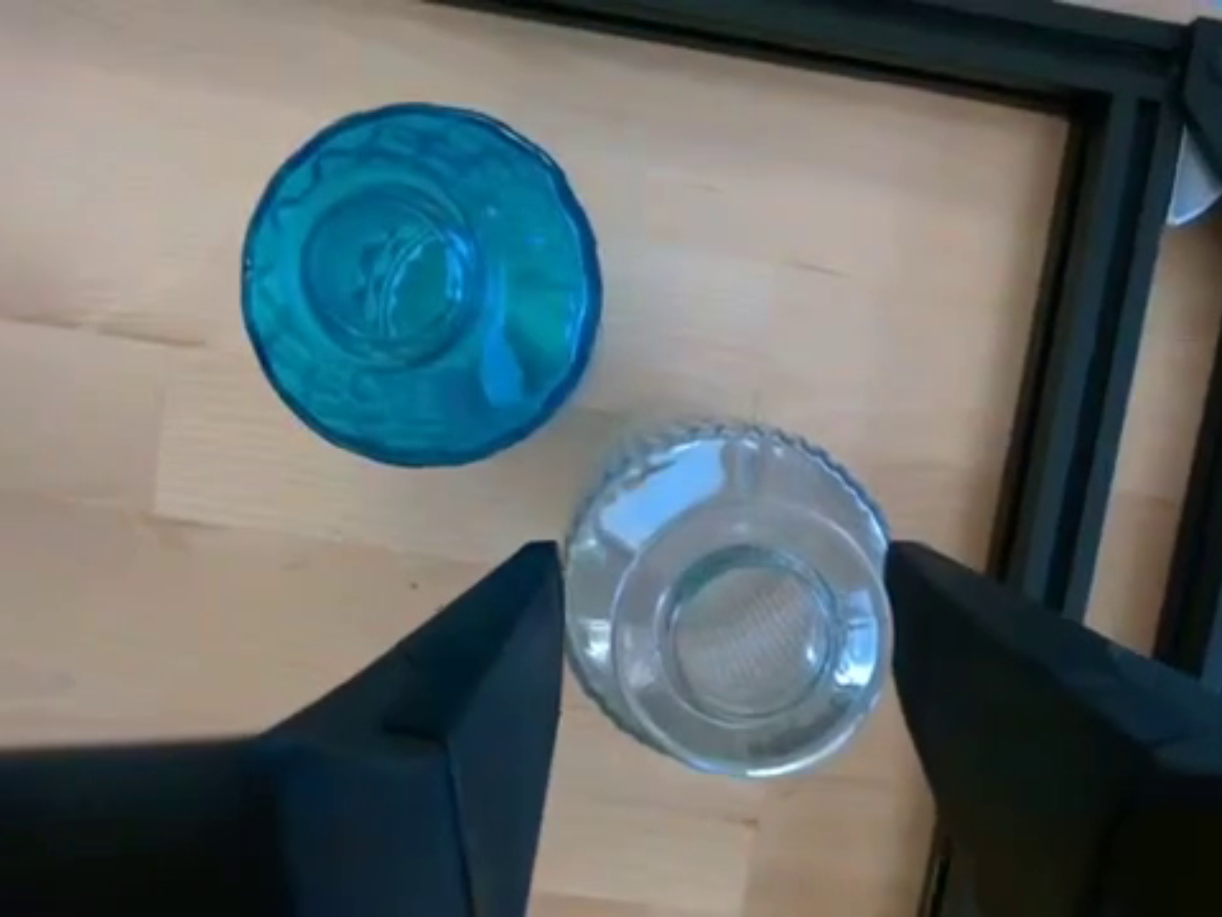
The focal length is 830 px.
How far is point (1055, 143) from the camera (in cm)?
22.9
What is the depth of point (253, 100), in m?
0.219
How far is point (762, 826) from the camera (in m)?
0.242
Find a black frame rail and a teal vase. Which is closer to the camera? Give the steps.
Black frame rail: at (1106, 383), depth: about 22.0 cm
Teal vase: at (418, 281), depth: about 13.7 cm
Comparison: 13.7 < 22.0
Closer: teal vase
